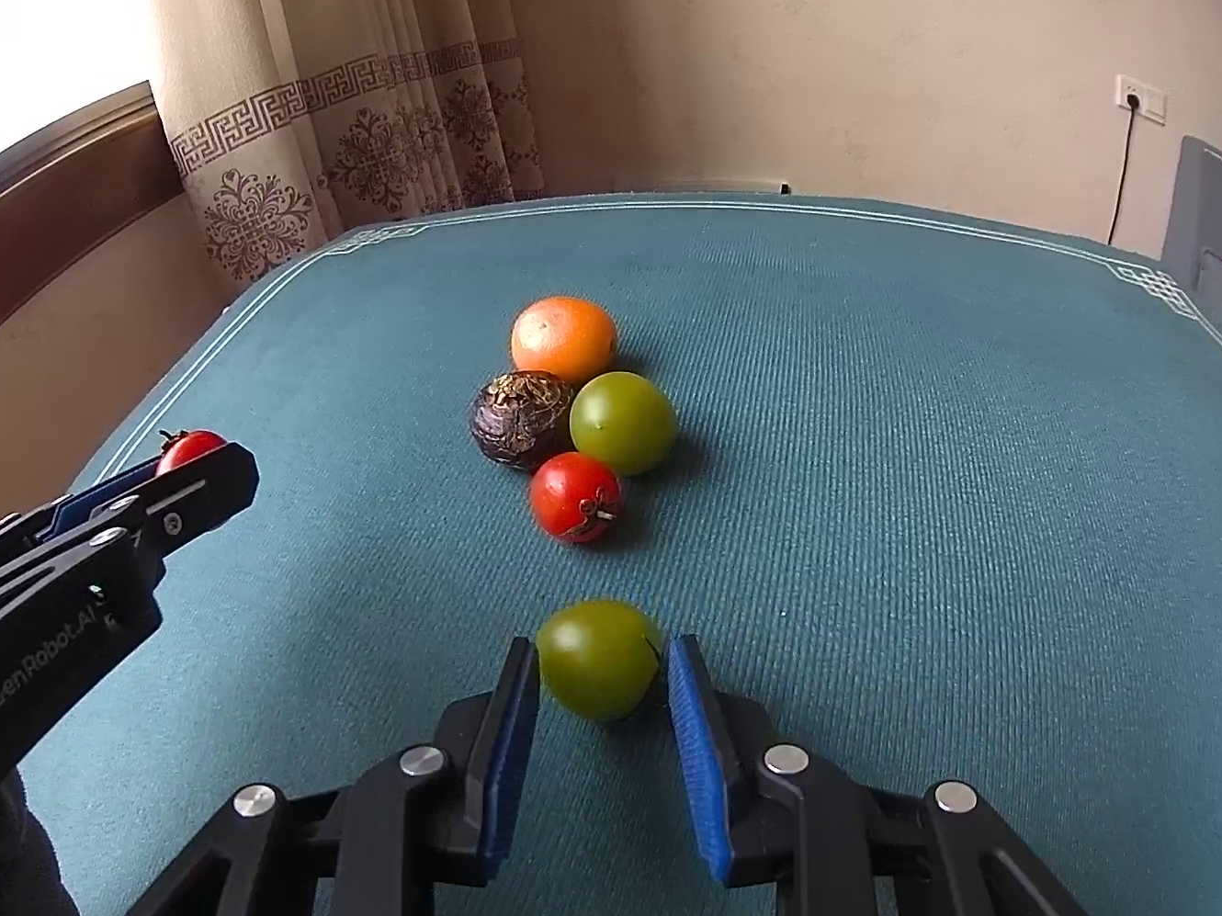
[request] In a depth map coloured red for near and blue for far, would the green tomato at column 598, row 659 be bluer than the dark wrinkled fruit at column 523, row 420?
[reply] no
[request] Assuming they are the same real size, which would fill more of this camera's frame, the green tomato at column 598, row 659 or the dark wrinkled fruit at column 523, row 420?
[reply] the green tomato
